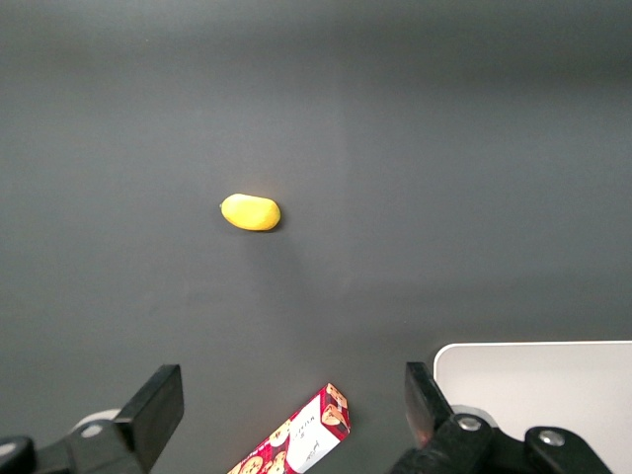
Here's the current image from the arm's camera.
Prompt: From the fingertips, how would one move along the gripper's axes to arrive at the red cookie box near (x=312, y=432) in centimetres? Count left and up and forward as positive.
Response: (-0.5, -27.0, +32.7)

